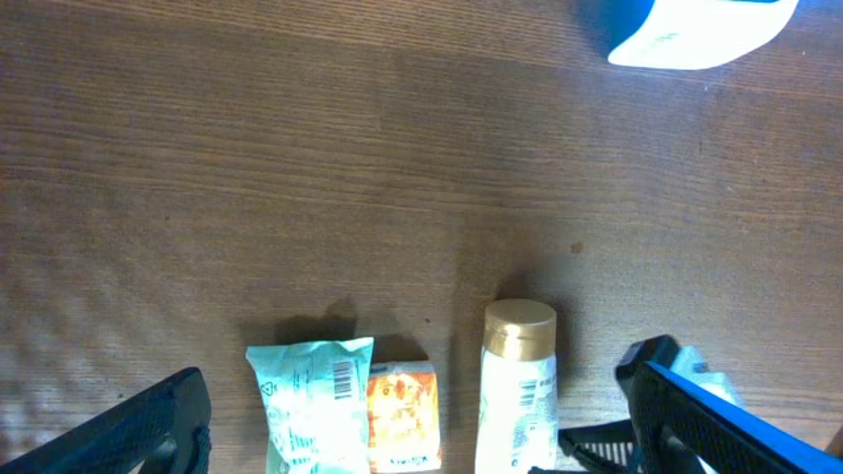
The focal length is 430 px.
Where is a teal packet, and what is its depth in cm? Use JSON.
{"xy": [311, 374], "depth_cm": 27.1}
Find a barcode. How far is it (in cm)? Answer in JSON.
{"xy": [344, 381], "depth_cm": 27.3}
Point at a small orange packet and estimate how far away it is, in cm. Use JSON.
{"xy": [402, 393], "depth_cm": 28.8}
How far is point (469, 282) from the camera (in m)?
0.311
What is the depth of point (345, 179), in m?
0.287
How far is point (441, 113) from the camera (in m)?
0.290
